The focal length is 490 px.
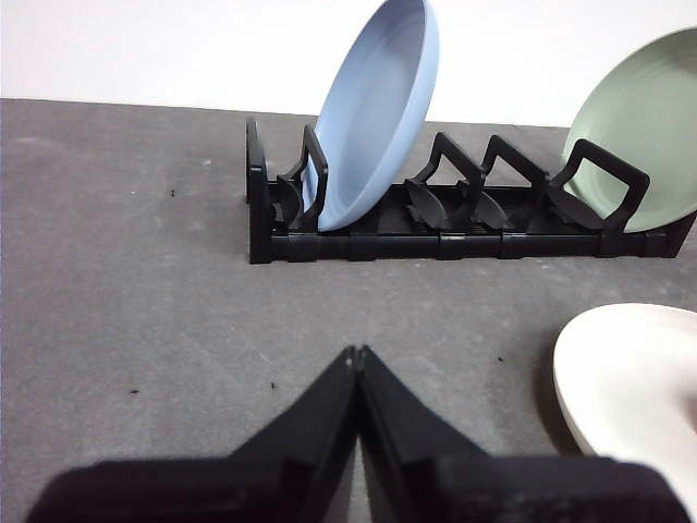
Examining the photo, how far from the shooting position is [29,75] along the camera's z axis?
63.7cm

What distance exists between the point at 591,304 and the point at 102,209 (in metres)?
0.411

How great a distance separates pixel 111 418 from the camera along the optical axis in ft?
0.819

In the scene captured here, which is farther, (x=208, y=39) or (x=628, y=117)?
(x=208, y=39)

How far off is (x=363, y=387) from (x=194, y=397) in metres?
0.190

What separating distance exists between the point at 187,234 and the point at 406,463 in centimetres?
37.0

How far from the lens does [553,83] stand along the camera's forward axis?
0.803m

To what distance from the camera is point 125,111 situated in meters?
0.642

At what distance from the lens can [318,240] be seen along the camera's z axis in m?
0.389

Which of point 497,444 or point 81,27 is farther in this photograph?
point 81,27

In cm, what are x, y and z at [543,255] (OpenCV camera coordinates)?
(17.0, -0.6, 44.9)

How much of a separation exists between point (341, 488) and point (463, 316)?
273mm

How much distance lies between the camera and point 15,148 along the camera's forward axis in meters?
0.506

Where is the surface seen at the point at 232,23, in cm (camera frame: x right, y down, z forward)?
(-16.3, -31.4, 65.2)

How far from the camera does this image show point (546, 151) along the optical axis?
2.330 feet

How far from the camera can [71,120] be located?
0.591 m

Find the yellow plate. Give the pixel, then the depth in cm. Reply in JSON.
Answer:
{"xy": [637, 386], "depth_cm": 31.2}

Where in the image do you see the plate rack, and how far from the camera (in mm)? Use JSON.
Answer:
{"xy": [457, 229], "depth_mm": 422}
